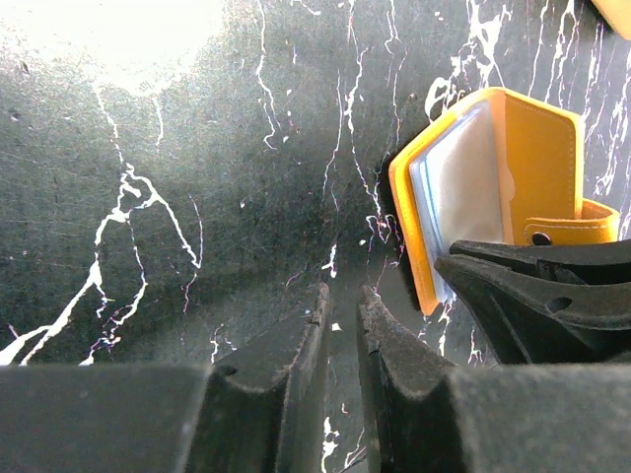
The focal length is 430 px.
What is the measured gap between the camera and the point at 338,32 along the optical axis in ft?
0.534

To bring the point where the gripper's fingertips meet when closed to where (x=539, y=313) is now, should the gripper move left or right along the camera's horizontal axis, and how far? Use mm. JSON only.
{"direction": "right", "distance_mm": 77}

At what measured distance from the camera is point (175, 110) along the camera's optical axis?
0.134 metres

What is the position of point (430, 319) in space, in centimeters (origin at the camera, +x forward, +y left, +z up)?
(26.0, -7.2, -5.2)

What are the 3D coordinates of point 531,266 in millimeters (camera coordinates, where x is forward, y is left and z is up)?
(177, -94, -13)

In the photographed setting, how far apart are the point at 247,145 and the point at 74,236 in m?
0.061

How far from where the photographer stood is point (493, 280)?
18.1 cm

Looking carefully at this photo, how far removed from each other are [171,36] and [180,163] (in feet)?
0.121

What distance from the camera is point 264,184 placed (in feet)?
0.526

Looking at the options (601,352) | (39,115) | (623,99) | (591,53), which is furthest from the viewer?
(623,99)

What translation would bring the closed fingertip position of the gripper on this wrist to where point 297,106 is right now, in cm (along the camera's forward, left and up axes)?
(1.1, 1.5, 6.7)

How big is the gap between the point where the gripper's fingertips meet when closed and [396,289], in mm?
88

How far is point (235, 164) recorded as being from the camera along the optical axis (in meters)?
0.151

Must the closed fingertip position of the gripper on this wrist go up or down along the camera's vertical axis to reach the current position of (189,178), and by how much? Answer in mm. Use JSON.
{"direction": "up", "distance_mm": 38}

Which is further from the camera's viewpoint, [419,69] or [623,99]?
[623,99]

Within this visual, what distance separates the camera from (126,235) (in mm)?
134

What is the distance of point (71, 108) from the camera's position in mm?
117

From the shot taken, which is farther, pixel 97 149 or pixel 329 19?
pixel 329 19

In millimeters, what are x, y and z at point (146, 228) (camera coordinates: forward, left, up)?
(137, 53, 3)

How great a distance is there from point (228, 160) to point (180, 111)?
0.022 meters

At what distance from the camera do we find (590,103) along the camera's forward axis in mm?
331

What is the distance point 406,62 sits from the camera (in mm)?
189

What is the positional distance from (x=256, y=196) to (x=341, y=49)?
0.066 metres

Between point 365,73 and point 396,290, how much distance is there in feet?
0.372

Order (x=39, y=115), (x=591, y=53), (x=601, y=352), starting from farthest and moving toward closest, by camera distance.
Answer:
(x=591, y=53) > (x=601, y=352) > (x=39, y=115)

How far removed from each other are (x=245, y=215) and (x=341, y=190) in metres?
0.047

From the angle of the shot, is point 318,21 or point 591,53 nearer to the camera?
point 318,21
